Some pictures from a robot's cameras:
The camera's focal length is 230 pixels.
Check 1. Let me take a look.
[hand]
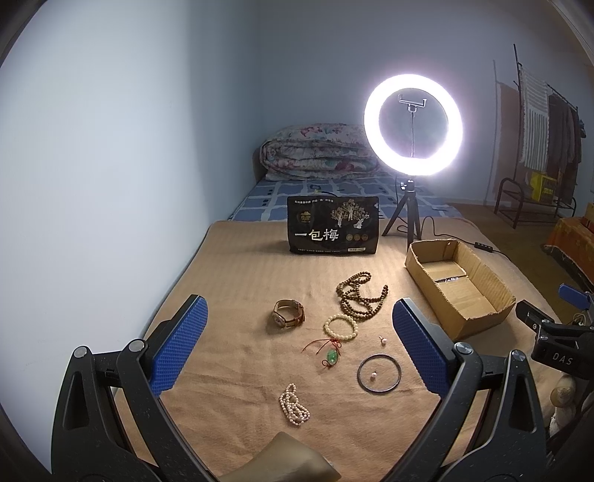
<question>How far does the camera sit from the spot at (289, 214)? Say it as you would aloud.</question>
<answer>Fifty-eight centimetres.</answer>
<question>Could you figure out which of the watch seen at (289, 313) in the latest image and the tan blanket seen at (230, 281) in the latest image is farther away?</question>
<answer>The tan blanket.</answer>
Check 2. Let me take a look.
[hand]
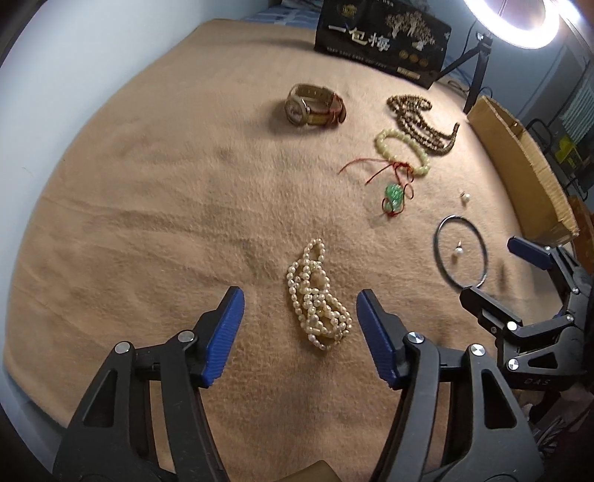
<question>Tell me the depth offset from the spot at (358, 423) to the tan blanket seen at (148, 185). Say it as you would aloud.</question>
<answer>Five centimetres.</answer>
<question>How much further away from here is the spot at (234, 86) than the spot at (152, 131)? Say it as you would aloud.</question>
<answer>Four centimetres.</answer>
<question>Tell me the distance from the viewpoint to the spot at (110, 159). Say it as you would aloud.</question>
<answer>Fifteen centimetres.</answer>
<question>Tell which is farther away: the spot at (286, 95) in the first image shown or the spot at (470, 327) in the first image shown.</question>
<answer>The spot at (286, 95) in the first image shown.</answer>
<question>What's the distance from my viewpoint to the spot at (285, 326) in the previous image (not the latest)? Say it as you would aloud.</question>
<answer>Thirty-eight centimetres.</answer>
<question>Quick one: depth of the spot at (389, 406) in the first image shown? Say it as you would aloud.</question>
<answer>Twenty-four centimetres.</answer>
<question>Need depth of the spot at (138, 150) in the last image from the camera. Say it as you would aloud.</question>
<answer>Sixteen centimetres.</answer>
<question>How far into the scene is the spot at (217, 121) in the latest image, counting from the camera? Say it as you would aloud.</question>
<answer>Nineteen centimetres.</answer>
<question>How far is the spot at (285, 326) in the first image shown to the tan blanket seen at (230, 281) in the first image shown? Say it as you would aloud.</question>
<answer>Nineteen centimetres.</answer>
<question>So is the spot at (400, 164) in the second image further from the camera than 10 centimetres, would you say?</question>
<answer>Yes.</answer>
